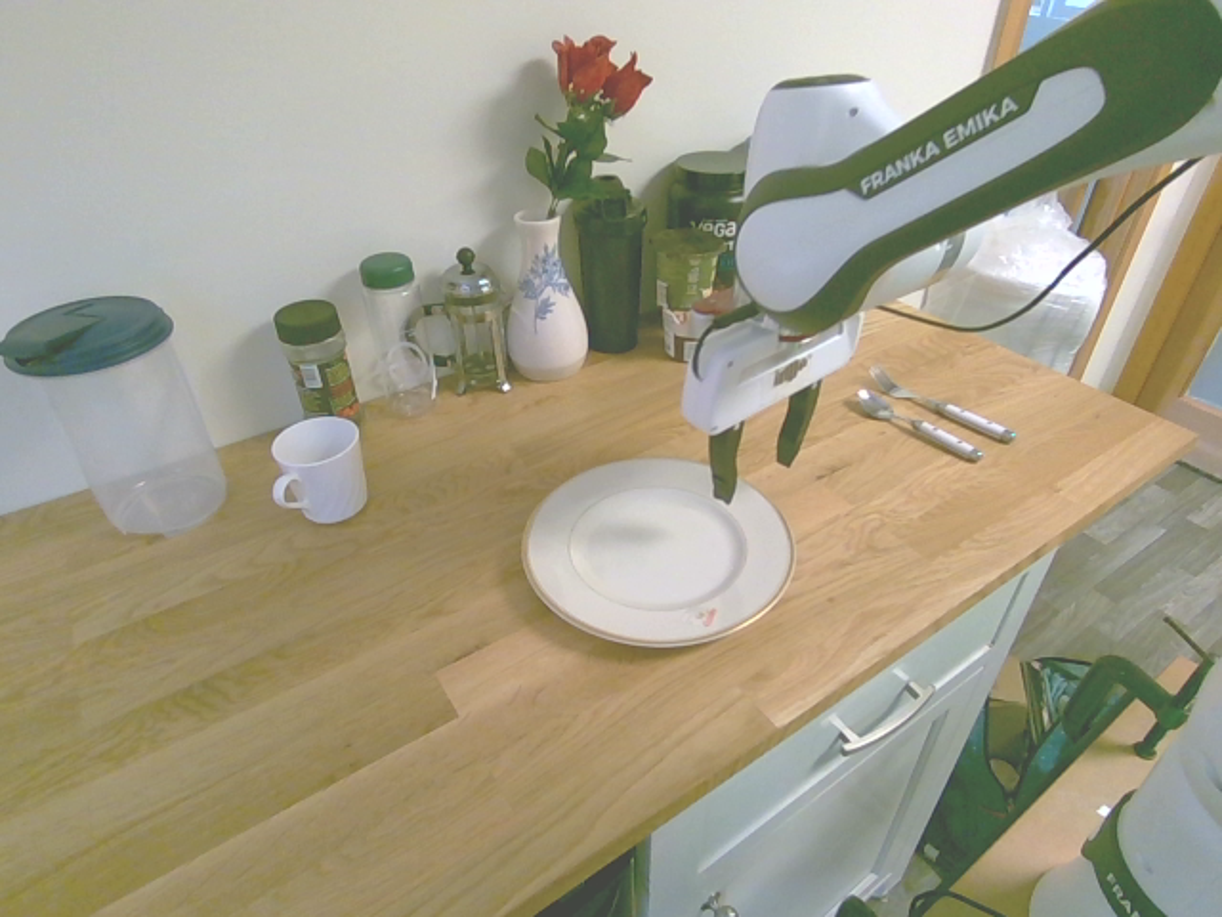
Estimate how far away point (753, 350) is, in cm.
59.0
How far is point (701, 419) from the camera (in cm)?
60.6
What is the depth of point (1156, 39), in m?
0.296
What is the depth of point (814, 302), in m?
0.444
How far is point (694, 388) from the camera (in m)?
0.601
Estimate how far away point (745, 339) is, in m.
0.583
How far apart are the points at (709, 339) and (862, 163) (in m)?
0.195
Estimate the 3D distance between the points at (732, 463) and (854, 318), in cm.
17.0
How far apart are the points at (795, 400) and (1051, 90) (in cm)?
39.7
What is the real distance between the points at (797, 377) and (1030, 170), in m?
0.322
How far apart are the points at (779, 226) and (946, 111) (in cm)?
10.4
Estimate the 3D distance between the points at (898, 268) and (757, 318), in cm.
15.2
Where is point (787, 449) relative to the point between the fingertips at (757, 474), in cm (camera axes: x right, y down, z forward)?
3.3, -2.4, 1.3
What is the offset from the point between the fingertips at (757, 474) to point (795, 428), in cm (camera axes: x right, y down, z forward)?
3.6, -4.4, -0.5
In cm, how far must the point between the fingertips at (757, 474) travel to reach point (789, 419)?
6.2
